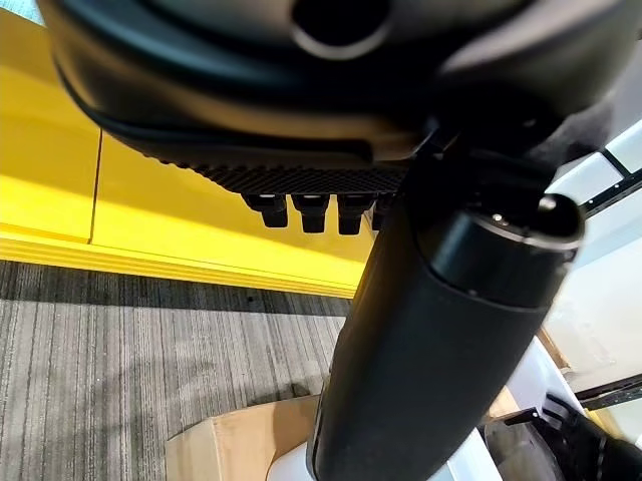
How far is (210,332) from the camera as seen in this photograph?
0.630 metres

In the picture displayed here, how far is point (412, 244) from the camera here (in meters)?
0.070

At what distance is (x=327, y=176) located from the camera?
0.262 feet

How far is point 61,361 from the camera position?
1.494ft

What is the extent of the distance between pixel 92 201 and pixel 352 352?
18.20 inches

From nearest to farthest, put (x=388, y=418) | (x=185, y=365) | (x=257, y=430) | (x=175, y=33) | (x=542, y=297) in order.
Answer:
(x=175, y=33) < (x=542, y=297) < (x=388, y=418) < (x=257, y=430) < (x=185, y=365)

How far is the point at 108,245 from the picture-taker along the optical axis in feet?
1.278

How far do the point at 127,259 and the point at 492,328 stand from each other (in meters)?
0.459

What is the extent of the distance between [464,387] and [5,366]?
597 mm

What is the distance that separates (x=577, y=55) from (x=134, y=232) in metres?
0.487

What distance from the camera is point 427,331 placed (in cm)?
7.4

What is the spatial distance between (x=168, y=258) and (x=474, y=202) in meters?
0.459

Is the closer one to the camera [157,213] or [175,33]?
[175,33]

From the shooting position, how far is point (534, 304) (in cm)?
6.7

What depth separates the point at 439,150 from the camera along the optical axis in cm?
6.5

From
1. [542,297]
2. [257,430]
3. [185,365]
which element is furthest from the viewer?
[185,365]

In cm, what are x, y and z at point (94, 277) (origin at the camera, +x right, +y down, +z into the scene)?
(-43.2, 4.2, 55.3)

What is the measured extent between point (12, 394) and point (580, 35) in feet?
2.053

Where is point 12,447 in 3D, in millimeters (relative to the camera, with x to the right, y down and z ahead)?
(-407, 246, 371)

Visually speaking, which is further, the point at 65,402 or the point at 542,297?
the point at 65,402

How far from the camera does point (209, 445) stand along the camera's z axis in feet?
1.341

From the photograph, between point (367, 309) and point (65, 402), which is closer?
point (367, 309)

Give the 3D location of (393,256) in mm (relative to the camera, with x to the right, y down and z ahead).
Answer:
(15, 1, 75)
